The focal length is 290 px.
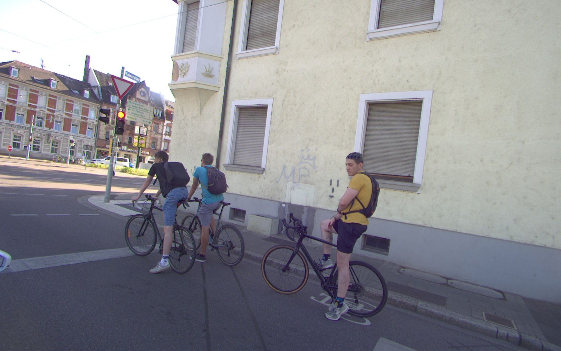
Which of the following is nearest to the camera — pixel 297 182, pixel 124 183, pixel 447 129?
pixel 447 129

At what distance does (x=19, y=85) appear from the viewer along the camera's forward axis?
4451cm

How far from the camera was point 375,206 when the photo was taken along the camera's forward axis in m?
3.45

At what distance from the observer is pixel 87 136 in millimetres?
53272

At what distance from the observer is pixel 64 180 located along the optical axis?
16.4 m

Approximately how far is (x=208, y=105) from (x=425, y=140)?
260 inches

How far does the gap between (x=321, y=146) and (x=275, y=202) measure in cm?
191

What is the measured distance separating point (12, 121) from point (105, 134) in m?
13.7

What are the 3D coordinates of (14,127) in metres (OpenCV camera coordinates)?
(-41.10, -8.22, 44.30)

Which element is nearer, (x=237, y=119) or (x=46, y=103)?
(x=237, y=119)

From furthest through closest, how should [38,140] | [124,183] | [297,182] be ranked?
[38,140] → [124,183] → [297,182]

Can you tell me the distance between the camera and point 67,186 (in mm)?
13770

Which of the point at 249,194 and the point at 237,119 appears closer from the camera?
the point at 249,194

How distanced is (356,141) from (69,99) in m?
59.7

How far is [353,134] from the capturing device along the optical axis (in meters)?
6.85

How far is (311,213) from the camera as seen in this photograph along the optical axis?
7.27 metres

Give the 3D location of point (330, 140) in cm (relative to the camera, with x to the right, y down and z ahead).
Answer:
(122, -101, 715)

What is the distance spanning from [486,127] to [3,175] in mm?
19535

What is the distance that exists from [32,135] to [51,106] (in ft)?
18.1

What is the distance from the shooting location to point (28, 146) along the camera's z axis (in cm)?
4218

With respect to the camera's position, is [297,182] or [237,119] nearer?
[297,182]

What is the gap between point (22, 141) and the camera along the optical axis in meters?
45.5

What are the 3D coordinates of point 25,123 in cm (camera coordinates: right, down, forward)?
(-4046, -909, 4548)
